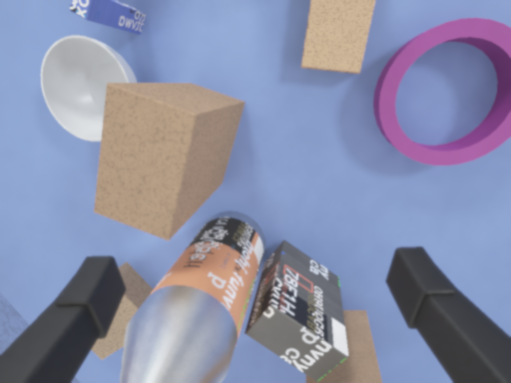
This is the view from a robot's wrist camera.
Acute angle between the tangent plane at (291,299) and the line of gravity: 0°
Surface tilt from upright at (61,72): 21°
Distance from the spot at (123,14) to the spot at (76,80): 0.085 m
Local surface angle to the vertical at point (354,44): 90°
